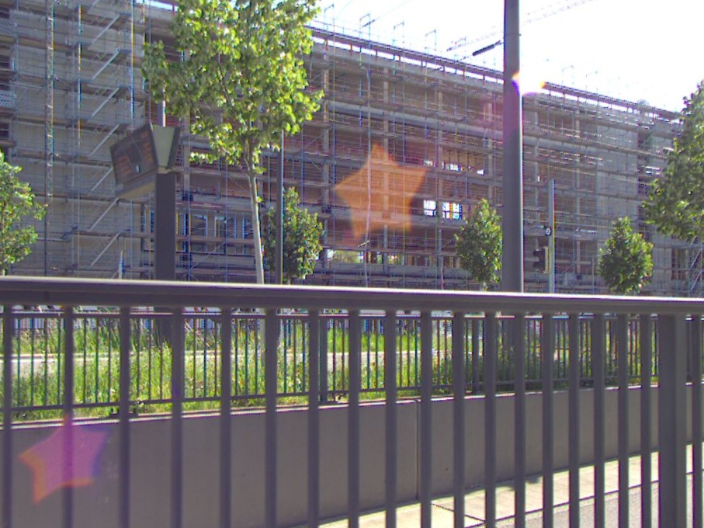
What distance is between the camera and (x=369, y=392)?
9753 millimetres

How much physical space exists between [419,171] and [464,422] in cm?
5125

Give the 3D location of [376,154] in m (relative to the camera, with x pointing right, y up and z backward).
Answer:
(1.65, 7.83, -58.12)

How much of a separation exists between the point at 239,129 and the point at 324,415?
3.70 metres

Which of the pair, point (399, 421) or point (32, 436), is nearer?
point (32, 436)

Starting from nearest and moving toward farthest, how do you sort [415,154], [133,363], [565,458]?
[133,363]
[565,458]
[415,154]

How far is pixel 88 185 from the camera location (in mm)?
41378

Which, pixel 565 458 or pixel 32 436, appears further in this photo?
pixel 565 458

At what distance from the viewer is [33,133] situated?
42.6 meters

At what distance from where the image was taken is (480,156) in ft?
212

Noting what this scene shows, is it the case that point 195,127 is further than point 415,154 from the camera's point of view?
No

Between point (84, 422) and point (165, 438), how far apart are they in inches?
34.5

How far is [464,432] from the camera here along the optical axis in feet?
32.8

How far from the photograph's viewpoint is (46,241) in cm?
4260

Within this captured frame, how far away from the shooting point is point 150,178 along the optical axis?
33.5 feet

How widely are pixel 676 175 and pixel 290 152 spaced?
3886cm

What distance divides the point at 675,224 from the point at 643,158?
64463 mm

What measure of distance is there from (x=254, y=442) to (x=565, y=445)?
5145 millimetres

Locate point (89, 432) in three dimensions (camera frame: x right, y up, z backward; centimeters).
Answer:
(-252, -155, -703)

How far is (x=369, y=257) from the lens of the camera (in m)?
67.3

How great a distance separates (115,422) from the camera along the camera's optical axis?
23.6 ft

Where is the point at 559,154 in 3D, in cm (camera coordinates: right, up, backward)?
(1876, 957, -7399)

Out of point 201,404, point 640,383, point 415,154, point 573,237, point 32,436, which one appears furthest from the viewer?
point 573,237
